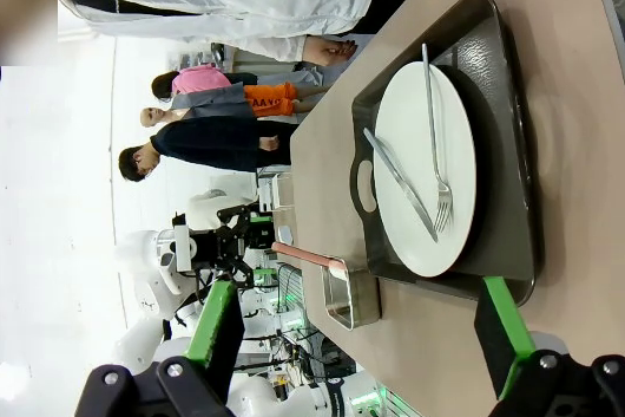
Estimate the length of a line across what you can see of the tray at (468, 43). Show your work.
Physical span: about 29.9 cm
Edge pixels: (423, 33), (456, 294)
Apparent span = sqrt((456 - 423)^2 + (294 - 33)^2) = 263 px
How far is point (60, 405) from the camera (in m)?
3.57
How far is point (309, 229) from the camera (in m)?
1.17
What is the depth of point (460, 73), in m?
0.45
